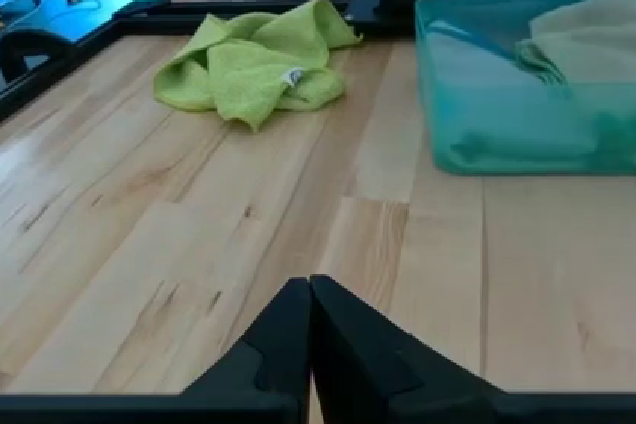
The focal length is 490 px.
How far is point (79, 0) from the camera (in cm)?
357.7
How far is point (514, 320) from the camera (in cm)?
24.1
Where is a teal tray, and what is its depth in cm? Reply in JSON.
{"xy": [514, 124], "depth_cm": 30.1}
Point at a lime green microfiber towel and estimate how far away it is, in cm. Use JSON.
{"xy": [247, 70], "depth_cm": 45.9}
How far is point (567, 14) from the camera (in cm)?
36.9
